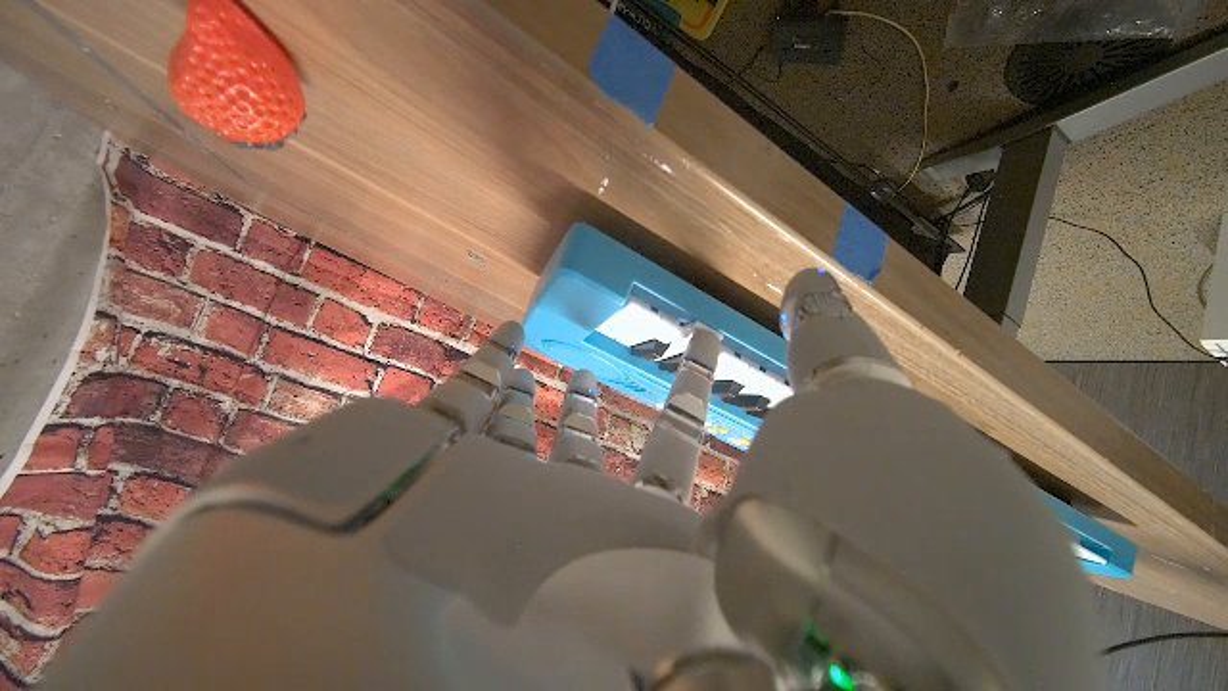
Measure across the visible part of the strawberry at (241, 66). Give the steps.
Actual span ≈ 4.1 cm
Endpoints: (190, 118), (273, 35)
Span in pixels = √((273 - 190)² + (118 - 35)²) = 117 px
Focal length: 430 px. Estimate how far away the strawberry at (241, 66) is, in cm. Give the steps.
Depth = focal length · actual span / span in pixels = 430 · 4.1 / 117 = 15.1 cm
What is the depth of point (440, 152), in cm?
19.6
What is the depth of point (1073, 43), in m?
0.853
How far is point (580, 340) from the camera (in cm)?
23.7
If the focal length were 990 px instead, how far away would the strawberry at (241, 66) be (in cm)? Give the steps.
Depth = focal length · actual span / span in pixels = 990 · 4.1 / 117 = 34.7 cm
